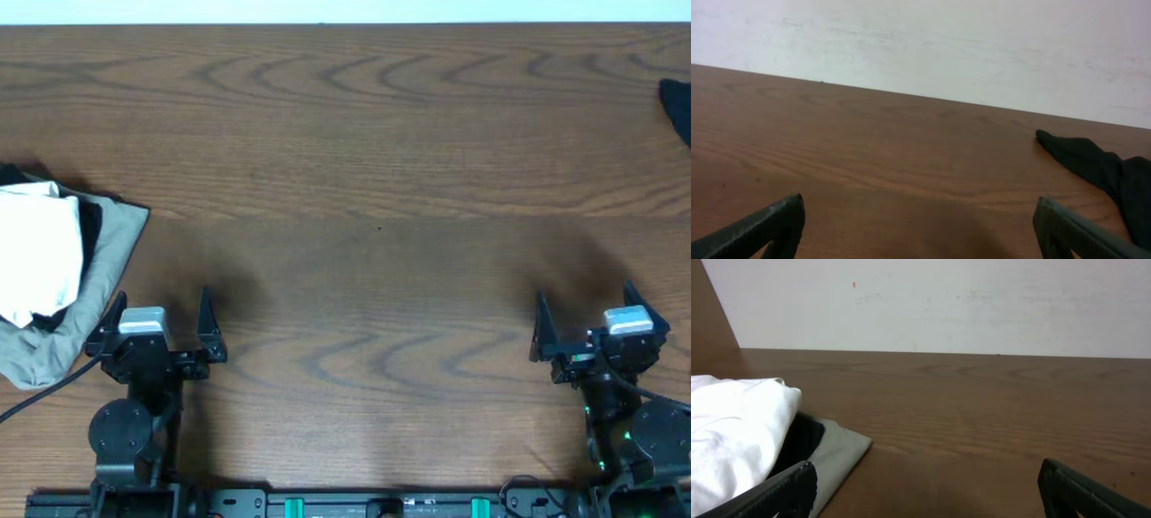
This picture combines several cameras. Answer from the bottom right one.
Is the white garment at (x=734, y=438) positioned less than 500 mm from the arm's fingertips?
yes
